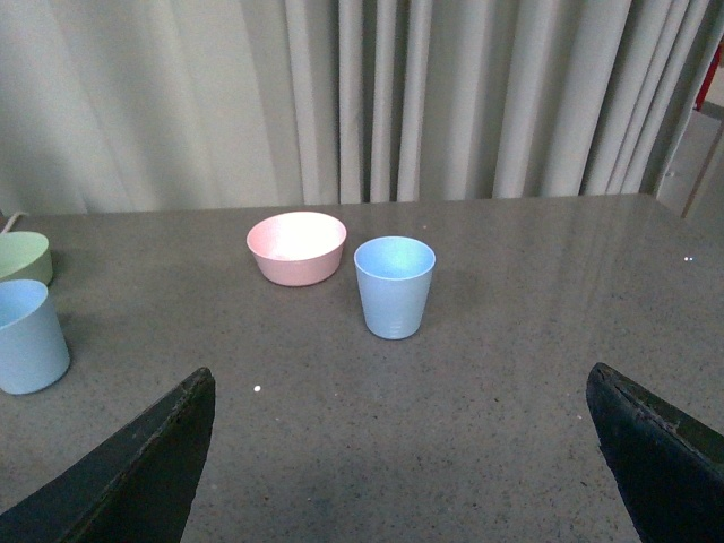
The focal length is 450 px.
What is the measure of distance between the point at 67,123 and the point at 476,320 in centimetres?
62.7

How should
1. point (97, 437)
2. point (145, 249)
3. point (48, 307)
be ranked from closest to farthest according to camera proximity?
point (97, 437)
point (48, 307)
point (145, 249)

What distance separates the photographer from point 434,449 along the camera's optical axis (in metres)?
0.344

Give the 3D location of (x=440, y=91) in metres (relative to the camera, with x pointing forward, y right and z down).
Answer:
(0.641, 0.112, -0.265)

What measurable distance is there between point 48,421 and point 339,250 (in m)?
0.321

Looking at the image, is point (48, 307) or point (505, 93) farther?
point (505, 93)

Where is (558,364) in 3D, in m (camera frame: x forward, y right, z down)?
(0.416, 0.182, 0.082)

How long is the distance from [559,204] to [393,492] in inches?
21.87

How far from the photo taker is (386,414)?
372mm

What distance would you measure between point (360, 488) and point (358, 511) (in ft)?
0.057

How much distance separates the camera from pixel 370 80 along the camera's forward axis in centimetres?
62.0

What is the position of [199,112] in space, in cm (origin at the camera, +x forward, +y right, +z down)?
(64.1, -23.3, -23.5)

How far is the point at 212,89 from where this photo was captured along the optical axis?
62.0 cm

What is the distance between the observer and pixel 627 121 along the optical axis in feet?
2.113

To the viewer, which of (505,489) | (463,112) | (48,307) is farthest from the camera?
(463,112)

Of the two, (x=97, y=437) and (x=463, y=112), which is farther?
(x=463, y=112)

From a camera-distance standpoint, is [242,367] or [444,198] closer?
[242,367]

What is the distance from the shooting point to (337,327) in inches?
18.37

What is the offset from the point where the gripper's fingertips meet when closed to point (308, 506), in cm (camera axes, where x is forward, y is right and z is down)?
(20.8, -4.5, 13.6)

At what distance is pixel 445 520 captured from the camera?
298 millimetres

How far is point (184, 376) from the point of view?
0.413 m

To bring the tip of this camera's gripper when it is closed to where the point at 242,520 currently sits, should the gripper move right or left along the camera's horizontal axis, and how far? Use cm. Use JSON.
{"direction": "left", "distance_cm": 8.8}

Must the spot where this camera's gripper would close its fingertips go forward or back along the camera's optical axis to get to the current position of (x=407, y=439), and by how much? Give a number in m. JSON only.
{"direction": "forward", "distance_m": 0.251}

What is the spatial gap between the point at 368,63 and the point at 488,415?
0.477 meters

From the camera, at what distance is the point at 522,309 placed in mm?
487

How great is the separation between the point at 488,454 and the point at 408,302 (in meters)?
0.145

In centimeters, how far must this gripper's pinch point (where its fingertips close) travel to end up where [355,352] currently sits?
33.9
